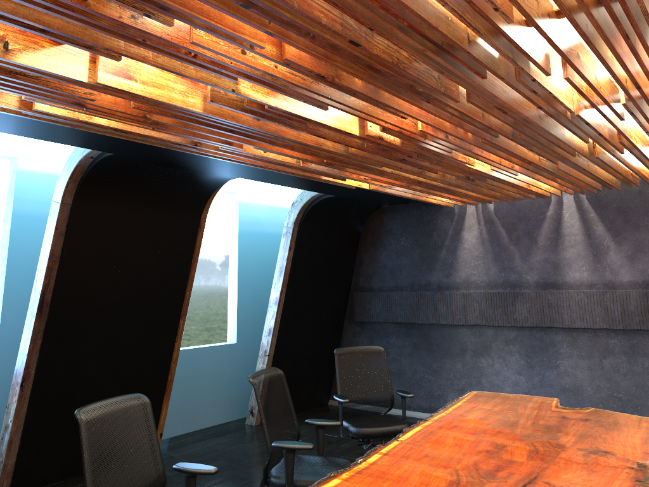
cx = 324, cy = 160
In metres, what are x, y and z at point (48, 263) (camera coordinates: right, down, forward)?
(-2.57, 0.96, 5.18)

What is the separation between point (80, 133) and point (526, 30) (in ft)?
10.9

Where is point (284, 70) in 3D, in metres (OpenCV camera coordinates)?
(-0.21, -0.47, 2.95)

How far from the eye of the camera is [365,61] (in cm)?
271

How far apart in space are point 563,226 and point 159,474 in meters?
5.65

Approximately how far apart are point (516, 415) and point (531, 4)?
137 inches

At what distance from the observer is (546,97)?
3321 millimetres

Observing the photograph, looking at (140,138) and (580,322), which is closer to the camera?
(140,138)

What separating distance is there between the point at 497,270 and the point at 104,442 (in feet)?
18.8

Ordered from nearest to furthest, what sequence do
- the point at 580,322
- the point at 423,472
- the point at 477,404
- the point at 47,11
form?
the point at 47,11
the point at 423,472
the point at 477,404
the point at 580,322

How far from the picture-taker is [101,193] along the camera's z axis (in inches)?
214

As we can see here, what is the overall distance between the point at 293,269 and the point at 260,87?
16.2ft

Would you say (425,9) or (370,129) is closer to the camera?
(425,9)

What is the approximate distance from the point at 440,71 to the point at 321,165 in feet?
8.29

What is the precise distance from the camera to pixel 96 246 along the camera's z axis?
5.50m

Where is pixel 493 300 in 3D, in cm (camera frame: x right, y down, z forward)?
(228, 189, 750)

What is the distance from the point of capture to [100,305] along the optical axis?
5.61 m

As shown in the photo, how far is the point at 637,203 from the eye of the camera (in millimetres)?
6650

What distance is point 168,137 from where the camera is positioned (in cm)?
408

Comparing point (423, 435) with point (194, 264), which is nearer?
point (423, 435)

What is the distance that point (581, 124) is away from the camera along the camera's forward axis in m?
3.95

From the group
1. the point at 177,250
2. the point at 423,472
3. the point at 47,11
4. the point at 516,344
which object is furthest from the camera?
the point at 516,344

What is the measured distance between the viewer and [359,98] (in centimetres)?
325
